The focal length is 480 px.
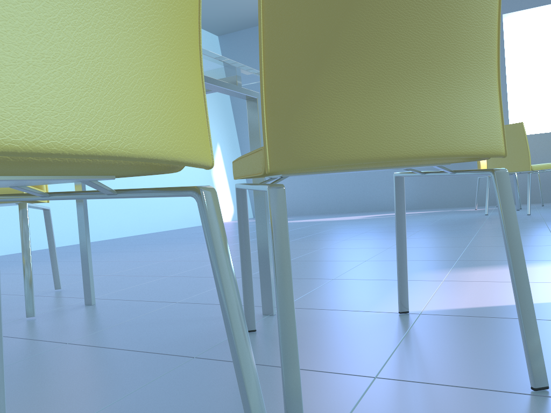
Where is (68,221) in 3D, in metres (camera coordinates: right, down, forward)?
(-1.72, 0.13, 3.97)

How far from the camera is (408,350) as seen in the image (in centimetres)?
86

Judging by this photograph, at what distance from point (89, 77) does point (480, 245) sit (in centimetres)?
213

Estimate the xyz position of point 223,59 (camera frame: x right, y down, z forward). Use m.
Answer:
(-0.11, -0.30, 0.98)

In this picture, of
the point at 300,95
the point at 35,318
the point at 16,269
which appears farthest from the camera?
the point at 16,269

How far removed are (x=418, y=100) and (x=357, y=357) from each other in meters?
0.46

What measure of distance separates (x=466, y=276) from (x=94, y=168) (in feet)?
4.46

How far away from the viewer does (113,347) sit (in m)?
1.02

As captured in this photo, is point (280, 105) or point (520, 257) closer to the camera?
point (280, 105)

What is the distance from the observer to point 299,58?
25.1 inches

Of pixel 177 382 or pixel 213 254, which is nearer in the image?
pixel 213 254

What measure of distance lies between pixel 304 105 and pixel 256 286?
1016 mm

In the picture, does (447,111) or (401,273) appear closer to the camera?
(447,111)

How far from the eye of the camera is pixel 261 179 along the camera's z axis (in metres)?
1.18

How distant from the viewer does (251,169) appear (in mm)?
774

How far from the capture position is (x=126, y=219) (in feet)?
14.8

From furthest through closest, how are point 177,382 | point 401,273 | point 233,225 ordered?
1. point 233,225
2. point 401,273
3. point 177,382

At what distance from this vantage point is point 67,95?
293 mm

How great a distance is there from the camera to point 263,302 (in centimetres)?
119

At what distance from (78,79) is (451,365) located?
28.3 inches

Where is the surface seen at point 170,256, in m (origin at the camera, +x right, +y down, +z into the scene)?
(-0.57, 0.28, 2.61)

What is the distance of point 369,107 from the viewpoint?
65cm

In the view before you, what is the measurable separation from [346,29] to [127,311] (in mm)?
1028
